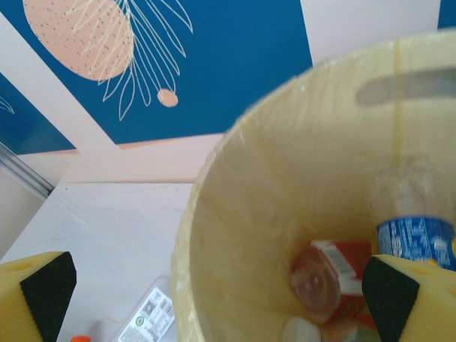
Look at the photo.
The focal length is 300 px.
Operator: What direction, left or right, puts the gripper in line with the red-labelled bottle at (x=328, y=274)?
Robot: Right
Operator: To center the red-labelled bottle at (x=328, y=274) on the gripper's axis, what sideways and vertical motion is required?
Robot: Right: 4.0 in / down: 5.6 in
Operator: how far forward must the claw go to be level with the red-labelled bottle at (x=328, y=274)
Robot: 4.9 in
